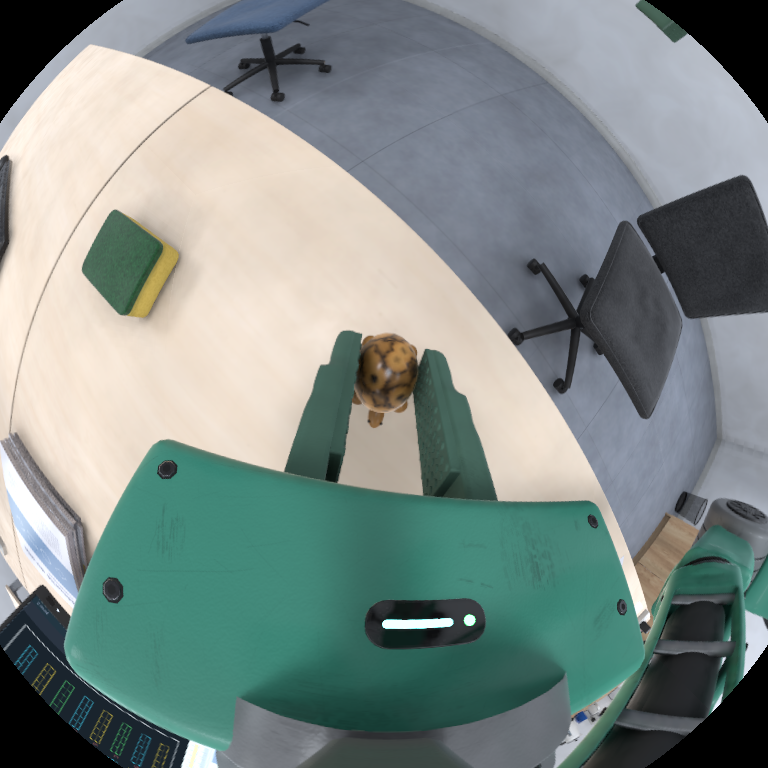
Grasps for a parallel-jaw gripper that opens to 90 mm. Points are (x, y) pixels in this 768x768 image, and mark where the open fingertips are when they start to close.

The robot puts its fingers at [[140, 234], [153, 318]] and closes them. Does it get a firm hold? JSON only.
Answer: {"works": false, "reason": "finger_hits_object"}

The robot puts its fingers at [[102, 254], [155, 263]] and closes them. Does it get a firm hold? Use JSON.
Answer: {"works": false, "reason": "finger_hits_object"}

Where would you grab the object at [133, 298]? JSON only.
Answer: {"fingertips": [[133, 323], [161, 226]]}

